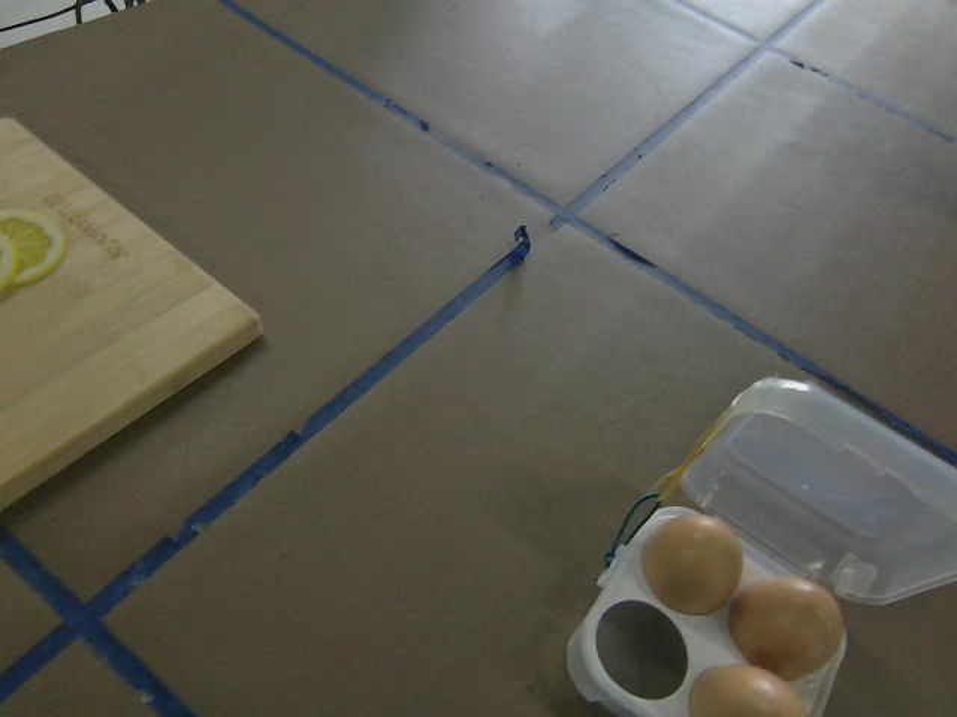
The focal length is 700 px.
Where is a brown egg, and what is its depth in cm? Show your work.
Location: (693, 560)
Endpoints: (659, 598), (728, 528)
Size in the image = √((728 - 659)² + (598 - 528)²) = 98 px
Physical size ≈ 4.9 cm
Distance = focal length × physical size / size in the image = 700 × 4.9 / 98 = 35.0 cm
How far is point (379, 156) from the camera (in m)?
0.473
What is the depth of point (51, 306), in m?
0.366
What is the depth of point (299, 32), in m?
0.536
